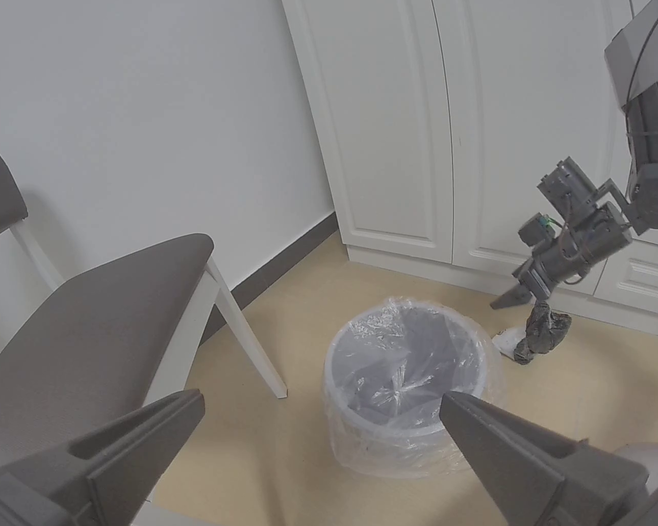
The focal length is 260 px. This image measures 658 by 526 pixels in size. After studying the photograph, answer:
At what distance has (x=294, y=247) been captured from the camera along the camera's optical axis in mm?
1097

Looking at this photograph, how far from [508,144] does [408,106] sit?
0.243m

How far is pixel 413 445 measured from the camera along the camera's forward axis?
0.263 m

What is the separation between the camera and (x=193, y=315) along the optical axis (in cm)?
29.8

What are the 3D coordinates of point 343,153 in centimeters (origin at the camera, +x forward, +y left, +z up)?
(75.9, -4.3, 32.7)

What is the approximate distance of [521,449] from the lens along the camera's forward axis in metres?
0.047

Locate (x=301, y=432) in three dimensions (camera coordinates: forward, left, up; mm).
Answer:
(508, 58, -366)

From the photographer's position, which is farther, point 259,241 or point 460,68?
point 259,241

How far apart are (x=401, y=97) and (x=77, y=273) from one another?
90.1 cm

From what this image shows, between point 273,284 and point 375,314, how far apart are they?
65.2 cm

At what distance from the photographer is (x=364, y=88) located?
0.599 meters

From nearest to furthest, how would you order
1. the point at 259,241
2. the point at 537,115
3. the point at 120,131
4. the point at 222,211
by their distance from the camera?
the point at 537,115 < the point at 120,131 < the point at 222,211 < the point at 259,241

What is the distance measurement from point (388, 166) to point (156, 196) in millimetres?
640

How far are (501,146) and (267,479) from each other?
2.798ft

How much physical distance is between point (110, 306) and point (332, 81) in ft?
2.359

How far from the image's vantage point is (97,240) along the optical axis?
525 mm

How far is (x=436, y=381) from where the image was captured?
1.374 ft

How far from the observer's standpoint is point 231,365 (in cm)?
71.3

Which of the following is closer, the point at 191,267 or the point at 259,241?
the point at 191,267

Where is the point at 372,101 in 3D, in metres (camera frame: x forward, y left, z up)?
(0.608, -0.113, 0.411)

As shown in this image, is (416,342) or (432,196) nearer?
(416,342)

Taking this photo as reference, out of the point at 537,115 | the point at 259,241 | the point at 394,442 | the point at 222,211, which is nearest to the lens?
the point at 394,442

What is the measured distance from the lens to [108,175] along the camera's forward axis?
0.516m
